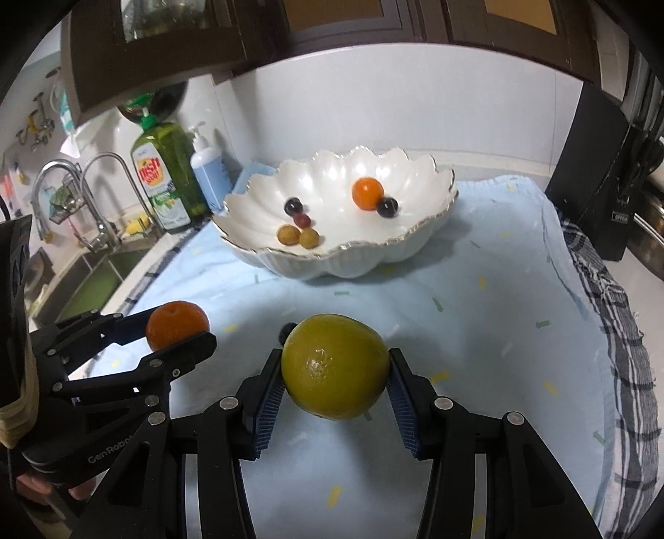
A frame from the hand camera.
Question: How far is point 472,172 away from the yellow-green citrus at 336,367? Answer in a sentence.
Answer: The real-world distance between point 472,172 and the yellow-green citrus at 336,367 is approximately 0.41 meters.

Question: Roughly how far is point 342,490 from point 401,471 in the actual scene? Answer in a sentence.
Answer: Between point 342,490 and point 401,471, the distance is 0.04 meters.

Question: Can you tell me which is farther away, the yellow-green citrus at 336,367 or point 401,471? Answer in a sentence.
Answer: Of the yellow-green citrus at 336,367 and point 401,471, the camera is farther from point 401,471.

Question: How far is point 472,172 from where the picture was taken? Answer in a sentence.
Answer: From the lens, point 472,172 is about 0.35 meters away.

